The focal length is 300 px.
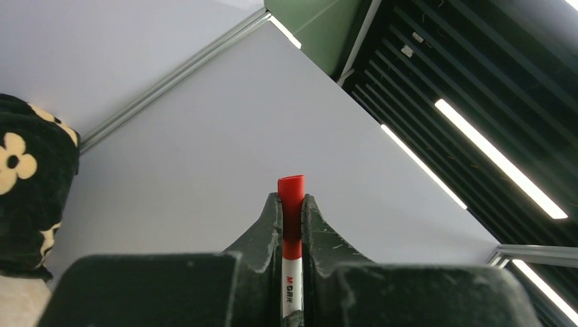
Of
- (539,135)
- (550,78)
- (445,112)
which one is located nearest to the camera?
(550,78)

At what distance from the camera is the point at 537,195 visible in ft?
6.904

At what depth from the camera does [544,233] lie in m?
2.380

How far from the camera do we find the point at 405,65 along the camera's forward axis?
91.94 inches

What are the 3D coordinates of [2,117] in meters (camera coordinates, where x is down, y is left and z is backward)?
(-0.079, 0.501, -0.501)

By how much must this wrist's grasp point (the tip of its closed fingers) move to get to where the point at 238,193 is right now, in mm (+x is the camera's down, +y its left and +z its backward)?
(64, 155, -682)

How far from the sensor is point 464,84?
2009mm

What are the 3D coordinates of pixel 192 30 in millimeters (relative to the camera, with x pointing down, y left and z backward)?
(-376, 287, -829)

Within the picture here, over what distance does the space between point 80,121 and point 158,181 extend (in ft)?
0.842

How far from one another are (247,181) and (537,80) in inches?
68.88

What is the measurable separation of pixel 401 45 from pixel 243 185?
6.328 feet

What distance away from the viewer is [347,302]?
0.032m

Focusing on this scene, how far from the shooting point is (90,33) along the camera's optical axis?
634 millimetres

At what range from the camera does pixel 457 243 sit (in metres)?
0.822

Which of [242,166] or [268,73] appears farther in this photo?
[268,73]

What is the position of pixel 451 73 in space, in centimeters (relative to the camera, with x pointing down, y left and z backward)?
(-62.5, -110.0, -203.7)

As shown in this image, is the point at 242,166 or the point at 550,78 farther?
the point at 550,78

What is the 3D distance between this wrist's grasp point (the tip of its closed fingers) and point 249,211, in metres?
0.692

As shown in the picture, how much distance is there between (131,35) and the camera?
705 millimetres

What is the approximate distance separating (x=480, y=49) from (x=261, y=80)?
5.000 feet

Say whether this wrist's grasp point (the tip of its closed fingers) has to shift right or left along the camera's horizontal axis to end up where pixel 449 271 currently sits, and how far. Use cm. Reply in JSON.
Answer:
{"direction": "right", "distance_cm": 1.7}

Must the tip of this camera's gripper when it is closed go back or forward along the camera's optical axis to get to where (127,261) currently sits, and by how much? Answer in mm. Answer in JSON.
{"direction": "back", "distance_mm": 116}

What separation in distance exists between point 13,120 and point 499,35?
2.022 meters

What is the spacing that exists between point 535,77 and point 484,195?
138.0 centimetres

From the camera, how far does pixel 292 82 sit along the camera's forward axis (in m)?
0.915

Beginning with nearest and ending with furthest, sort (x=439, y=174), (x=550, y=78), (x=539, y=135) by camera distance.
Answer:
(x=550, y=78), (x=539, y=135), (x=439, y=174)

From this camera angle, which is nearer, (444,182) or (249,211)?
(249,211)
